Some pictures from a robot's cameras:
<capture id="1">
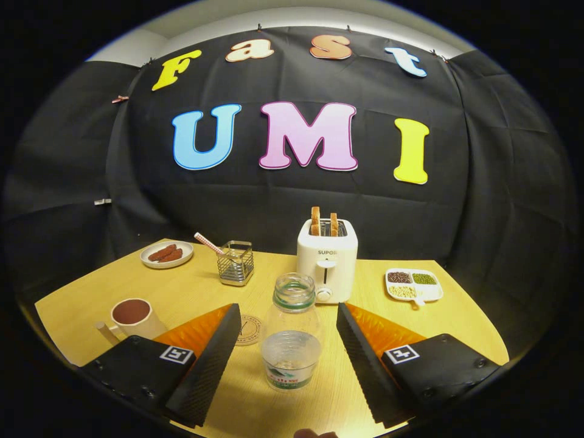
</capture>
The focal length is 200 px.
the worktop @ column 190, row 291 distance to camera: 40 centimetres
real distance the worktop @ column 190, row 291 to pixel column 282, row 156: 56 centimetres
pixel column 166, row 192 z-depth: 76 centimetres
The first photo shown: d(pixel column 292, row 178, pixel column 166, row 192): 57 centimetres
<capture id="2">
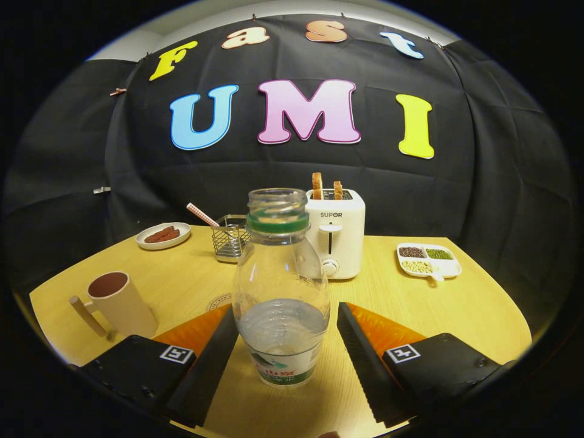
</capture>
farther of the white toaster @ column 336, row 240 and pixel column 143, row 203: pixel column 143, row 203
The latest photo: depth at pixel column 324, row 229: 31 centimetres
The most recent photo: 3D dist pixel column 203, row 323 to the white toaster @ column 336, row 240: 26 centimetres
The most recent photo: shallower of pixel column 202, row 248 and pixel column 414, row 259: pixel column 414, row 259
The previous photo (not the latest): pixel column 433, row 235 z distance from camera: 67 centimetres
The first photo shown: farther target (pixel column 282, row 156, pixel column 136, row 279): pixel column 282, row 156
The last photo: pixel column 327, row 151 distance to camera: 61 centimetres
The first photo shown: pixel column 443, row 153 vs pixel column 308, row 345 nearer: pixel column 308, row 345
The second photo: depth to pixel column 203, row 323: 10 centimetres
